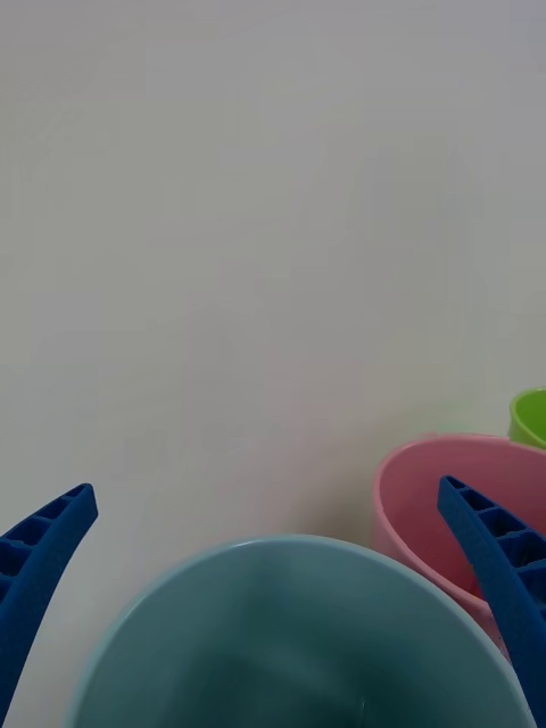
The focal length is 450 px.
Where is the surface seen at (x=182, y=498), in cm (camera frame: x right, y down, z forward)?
(-5.9, 8.7, 29.4)

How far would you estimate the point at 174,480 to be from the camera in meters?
0.288

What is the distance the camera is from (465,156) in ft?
1.173

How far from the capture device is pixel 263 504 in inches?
13.18

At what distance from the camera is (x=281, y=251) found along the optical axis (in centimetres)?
29.6

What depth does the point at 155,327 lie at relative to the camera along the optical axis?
0.865 feet

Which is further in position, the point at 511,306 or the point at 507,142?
the point at 511,306

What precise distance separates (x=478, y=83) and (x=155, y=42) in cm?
25.7

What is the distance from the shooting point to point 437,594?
0.200 metres

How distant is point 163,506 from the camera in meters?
0.288

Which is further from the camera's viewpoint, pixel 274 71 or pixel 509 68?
pixel 509 68

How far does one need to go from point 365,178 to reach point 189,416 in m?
0.207

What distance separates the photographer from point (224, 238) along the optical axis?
27.4cm

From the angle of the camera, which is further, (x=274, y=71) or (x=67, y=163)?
(x=274, y=71)

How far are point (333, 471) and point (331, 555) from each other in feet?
0.485

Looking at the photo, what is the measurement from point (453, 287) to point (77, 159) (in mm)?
304

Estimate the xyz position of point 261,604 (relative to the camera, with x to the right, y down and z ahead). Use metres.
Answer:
(-0.005, 0.123, 0.230)

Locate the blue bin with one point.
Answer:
(284, 637)
